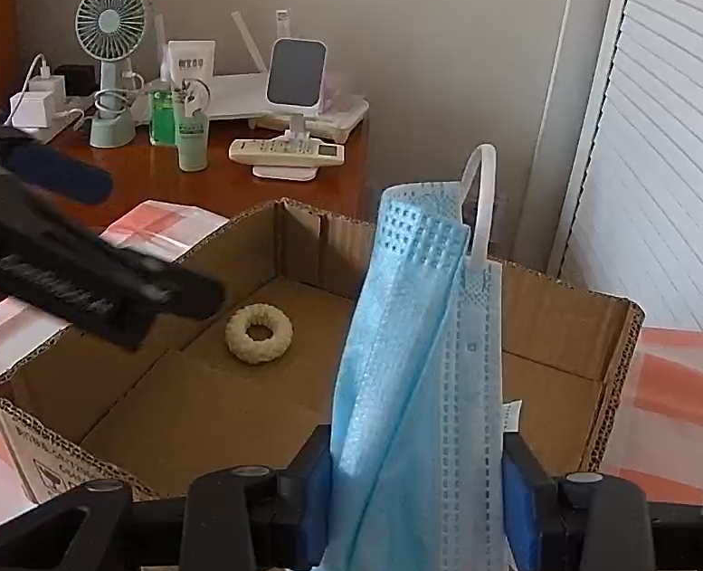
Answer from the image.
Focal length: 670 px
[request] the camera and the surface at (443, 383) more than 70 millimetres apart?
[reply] yes
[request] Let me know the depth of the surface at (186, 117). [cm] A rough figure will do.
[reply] ~75 centimetres
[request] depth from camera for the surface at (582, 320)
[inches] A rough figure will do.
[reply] ~16 inches
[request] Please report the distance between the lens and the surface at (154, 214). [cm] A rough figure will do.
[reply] ~58 centimetres
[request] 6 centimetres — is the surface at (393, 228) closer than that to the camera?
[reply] no
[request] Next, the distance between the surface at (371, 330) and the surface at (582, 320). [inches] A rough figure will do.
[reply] ~12 inches
